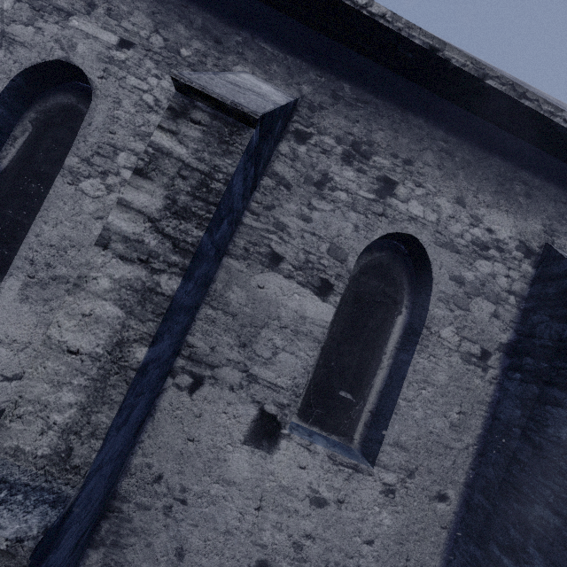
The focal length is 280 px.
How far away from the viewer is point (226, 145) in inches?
82.4

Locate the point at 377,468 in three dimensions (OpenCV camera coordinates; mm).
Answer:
(1063, 2082, 3195)

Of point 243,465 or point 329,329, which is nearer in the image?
point 243,465

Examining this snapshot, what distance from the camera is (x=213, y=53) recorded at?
336cm

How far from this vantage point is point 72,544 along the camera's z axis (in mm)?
2170

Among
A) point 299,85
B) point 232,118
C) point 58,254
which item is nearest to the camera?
point 232,118

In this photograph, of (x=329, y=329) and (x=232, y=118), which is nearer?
(x=232, y=118)

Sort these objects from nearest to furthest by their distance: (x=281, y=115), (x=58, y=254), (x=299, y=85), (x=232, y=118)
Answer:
1. (x=232, y=118)
2. (x=281, y=115)
3. (x=58, y=254)
4. (x=299, y=85)

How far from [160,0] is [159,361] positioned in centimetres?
413

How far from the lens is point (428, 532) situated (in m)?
3.20

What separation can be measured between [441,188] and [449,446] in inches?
122

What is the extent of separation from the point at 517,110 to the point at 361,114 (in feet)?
5.83

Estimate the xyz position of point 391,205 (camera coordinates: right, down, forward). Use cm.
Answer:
(131, -96, 346)

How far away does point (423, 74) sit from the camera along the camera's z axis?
11.3ft

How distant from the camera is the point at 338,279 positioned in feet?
10.9

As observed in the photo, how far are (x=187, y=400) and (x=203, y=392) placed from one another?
178 mm

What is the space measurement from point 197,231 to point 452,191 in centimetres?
325

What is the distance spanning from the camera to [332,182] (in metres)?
3.40

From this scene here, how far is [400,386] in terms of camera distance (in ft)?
11.0

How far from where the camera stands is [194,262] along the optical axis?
6.85ft

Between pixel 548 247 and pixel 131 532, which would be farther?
pixel 548 247

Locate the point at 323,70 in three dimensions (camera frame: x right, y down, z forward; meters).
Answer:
(0.50, -2.63, 3.50)

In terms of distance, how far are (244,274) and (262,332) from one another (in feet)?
2.26
